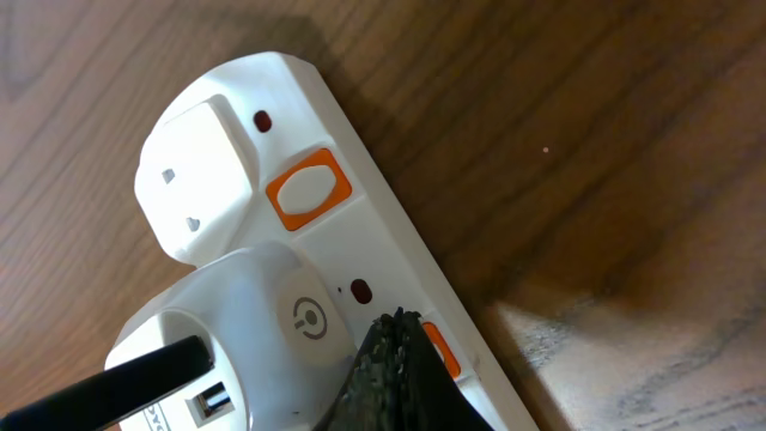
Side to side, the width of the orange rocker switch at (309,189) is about 0.8 inches.
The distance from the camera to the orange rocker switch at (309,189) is 4.2 inches.
